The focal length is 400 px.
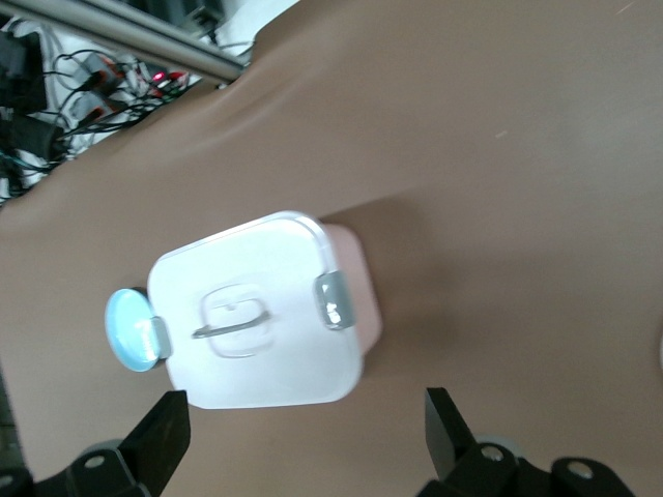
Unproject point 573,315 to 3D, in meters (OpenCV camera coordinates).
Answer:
(0.287, 0.078, 0.477)

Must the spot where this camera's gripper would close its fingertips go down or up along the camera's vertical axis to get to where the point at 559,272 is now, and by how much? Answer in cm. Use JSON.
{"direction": "up", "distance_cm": 3.2}

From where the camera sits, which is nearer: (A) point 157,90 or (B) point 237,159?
(B) point 237,159

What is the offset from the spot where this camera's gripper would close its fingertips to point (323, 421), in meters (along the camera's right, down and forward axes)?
(-0.006, 0.228, 0.505)

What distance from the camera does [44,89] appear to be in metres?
0.944

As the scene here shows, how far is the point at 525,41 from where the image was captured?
46.6 cm

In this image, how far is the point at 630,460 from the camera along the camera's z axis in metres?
0.467

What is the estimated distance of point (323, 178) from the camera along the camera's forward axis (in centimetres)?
61.3

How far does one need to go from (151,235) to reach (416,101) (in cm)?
58.5

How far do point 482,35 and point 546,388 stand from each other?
44.6 cm

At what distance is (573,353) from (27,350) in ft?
4.416

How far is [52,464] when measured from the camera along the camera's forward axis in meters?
1.143

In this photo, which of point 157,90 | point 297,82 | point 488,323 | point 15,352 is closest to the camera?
point 488,323

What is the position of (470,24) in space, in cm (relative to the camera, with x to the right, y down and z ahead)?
(16.9, -27.9, 49.1)

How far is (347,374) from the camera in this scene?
457 millimetres

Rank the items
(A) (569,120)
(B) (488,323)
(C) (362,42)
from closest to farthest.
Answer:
(A) (569,120) < (B) (488,323) < (C) (362,42)

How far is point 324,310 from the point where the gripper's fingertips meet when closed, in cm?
29.2

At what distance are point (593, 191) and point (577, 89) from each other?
116 mm

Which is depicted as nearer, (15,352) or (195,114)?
(195,114)

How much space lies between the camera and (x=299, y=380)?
1.607ft

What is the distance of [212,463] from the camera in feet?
2.661

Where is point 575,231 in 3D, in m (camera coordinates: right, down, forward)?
(0.283, -0.022, 0.466)

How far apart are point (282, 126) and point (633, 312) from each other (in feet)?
1.747

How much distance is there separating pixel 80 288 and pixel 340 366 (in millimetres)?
806

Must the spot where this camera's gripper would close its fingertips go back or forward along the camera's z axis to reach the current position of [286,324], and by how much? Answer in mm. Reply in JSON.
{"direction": "forward", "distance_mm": 325}

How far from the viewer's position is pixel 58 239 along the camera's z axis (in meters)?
0.989
